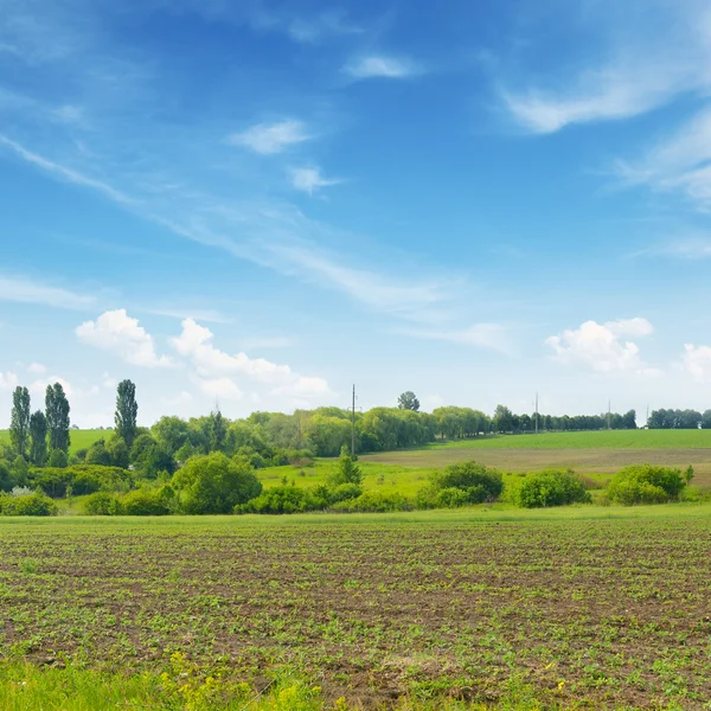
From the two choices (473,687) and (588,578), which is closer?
(473,687)

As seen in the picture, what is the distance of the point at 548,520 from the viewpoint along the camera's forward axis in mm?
40750

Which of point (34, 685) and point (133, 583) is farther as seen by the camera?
point (133, 583)

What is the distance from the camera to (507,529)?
35938mm

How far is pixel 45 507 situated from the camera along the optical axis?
55812 millimetres

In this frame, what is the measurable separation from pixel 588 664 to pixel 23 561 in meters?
21.4

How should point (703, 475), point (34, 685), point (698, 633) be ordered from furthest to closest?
1. point (703, 475)
2. point (698, 633)
3. point (34, 685)

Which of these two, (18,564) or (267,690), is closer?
(267,690)

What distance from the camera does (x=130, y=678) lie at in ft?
38.7

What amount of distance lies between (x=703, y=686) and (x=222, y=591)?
12.3 m

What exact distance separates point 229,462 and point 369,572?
1487 inches

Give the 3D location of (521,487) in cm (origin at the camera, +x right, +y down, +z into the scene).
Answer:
(1256, 997, 5466)

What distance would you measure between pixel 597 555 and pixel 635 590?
22.8 ft

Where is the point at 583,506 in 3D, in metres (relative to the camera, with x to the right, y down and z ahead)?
(16.16, 10.70, 51.34)

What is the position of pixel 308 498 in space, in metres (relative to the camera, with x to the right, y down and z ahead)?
(-3.54, 10.79, 54.78)

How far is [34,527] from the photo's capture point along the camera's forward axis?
40.8 meters

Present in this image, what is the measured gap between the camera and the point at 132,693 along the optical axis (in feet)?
35.0

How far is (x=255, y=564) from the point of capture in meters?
24.9

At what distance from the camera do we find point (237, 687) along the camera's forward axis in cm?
1096

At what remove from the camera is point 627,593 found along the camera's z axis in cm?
1938

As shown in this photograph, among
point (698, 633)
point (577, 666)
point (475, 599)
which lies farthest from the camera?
point (475, 599)

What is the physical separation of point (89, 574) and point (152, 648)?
421 inches

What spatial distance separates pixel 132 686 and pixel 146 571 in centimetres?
1338
